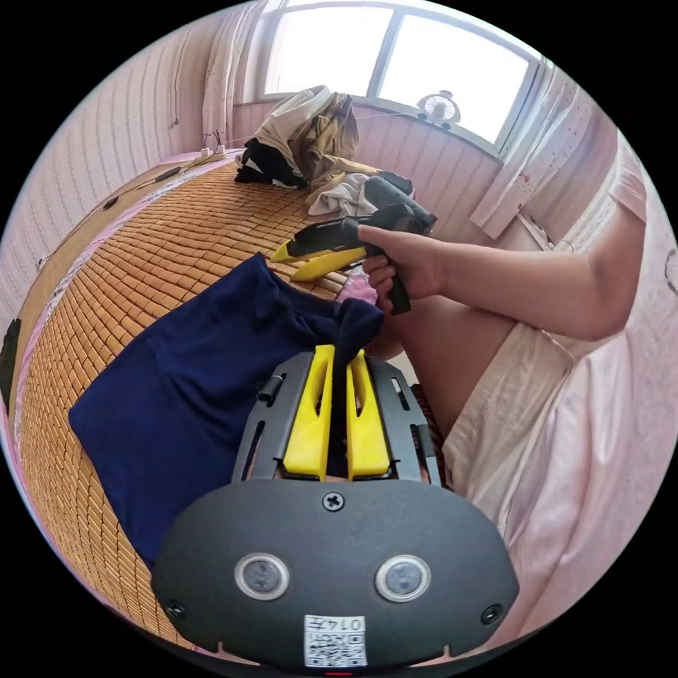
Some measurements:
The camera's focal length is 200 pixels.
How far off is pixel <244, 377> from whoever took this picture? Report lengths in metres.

0.200 metres

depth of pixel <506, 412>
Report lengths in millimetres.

138 millimetres

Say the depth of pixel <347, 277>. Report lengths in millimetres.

314 millimetres

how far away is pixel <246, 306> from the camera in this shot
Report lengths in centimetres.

23.7 centimetres

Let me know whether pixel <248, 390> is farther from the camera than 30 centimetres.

No

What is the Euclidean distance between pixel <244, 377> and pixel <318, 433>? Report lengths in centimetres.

16.3 centimetres

